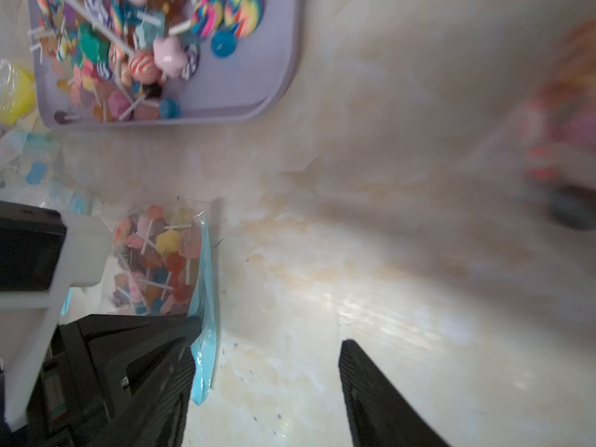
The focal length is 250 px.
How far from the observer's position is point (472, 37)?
0.11m

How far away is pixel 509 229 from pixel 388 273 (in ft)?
0.17

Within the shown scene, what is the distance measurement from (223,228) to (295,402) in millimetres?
125

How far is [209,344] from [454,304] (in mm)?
176

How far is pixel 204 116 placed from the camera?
6.87 inches

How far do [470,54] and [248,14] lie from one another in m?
0.12

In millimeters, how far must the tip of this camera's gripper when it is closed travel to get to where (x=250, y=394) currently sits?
128

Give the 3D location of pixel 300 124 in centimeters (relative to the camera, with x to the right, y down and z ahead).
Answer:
(0.1, -5.4, 14.7)

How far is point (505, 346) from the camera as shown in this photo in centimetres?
12.1

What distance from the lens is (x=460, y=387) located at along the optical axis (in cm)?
13.1

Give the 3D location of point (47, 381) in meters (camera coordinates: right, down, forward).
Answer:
(-0.133, 0.079, 0.119)

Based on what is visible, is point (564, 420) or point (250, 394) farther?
point (250, 394)

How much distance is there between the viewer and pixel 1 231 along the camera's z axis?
0.285ft

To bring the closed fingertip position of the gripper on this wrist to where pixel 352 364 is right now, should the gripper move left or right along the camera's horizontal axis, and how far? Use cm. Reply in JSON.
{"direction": "right", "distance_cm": 3.0}

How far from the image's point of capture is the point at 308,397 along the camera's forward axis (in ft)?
0.56

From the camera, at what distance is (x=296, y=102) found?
5.75 inches

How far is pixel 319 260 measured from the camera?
0.506 ft

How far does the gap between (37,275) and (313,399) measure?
168 millimetres

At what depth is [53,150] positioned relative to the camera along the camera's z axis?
0.32 metres

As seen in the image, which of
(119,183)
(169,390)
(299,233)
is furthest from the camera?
(119,183)

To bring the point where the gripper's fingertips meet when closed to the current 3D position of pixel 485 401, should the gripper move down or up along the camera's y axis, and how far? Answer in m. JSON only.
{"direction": "down", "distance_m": 0.027}

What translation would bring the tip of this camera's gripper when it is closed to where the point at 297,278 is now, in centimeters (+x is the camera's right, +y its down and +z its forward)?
(1.0, -1.6, 6.7)

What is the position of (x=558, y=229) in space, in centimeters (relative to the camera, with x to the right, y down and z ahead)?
(9.8, 0.2, 10.9)

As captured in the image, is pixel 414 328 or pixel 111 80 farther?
pixel 111 80

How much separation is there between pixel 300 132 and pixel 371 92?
41mm

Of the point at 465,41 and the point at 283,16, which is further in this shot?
the point at 283,16

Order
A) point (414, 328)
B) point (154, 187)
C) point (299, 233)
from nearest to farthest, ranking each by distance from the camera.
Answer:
point (414, 328) < point (299, 233) < point (154, 187)
